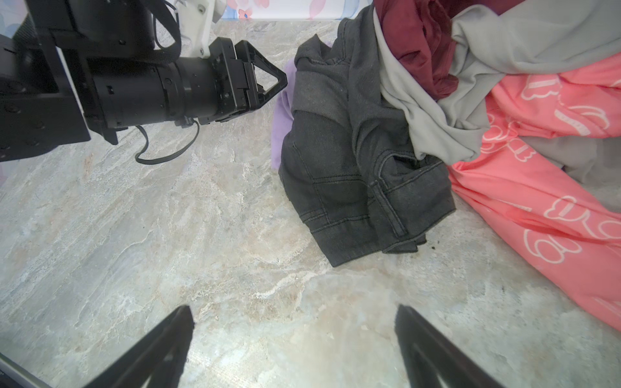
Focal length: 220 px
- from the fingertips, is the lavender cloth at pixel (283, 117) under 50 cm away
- Yes.
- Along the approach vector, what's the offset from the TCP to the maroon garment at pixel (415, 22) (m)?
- 0.215 m.
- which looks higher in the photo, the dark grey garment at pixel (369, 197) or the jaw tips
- The dark grey garment at pixel (369, 197).
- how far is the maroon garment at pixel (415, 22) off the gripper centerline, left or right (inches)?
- Right 5.1 in.
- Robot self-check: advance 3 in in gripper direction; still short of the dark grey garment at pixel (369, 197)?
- Yes.
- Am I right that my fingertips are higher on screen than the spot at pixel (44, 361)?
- Yes.
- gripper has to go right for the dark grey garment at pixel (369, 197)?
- Yes.
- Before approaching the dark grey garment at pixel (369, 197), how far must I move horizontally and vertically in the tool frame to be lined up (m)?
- Right 0.088 m, down 0.026 m.
